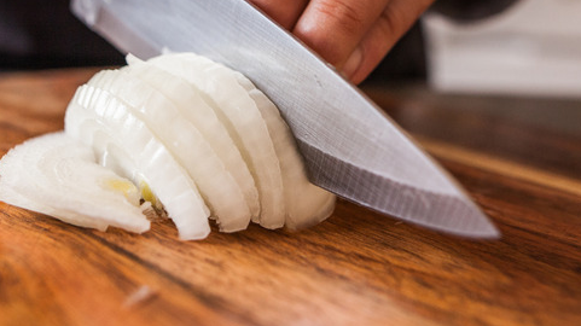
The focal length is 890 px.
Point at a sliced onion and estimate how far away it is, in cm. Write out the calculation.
Location: (166, 155)
Edges: (9, 152), (301, 159)
Size in pixels = √((301 - 9)² + (159 - 152)²) = 292 px
Real size ≈ 8.7 cm
Depth = focal length × real size / size in pixels = 890 × 8.7 / 292 = 26.5 cm
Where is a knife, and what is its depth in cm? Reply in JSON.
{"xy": [250, 47], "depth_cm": 28.4}
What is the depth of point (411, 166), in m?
0.242
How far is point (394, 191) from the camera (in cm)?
24.8
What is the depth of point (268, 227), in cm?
26.7
